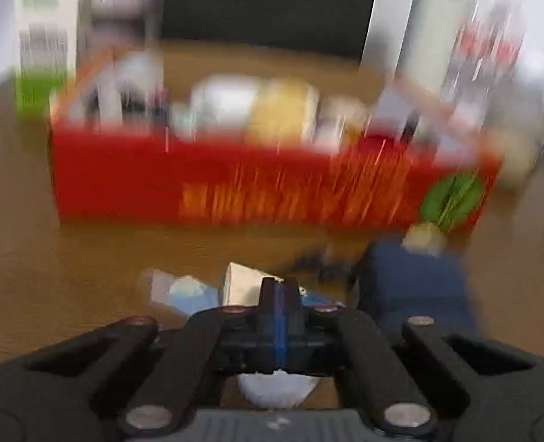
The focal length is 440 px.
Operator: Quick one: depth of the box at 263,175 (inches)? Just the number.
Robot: 10.9
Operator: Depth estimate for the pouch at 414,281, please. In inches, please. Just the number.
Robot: 9.1
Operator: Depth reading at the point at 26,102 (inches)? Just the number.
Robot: 15.8
